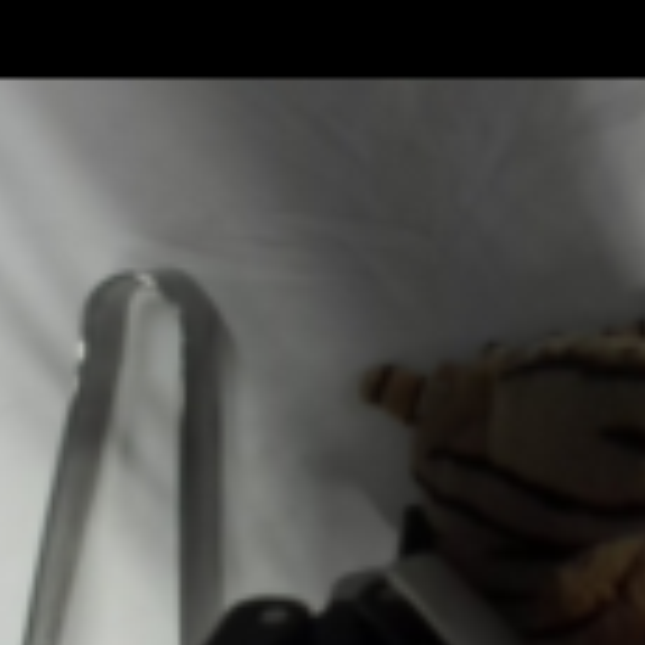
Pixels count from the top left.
| the tiger at (614, 507) / the point at (524, 614) distance | 1.0 inches |
| the tiger at (614, 507) distance to camera | 4.1 inches |
| the point at (524, 614) observed depth | 4.3 inches |
| camera depth of the point at (215, 468) | 6.6 inches |
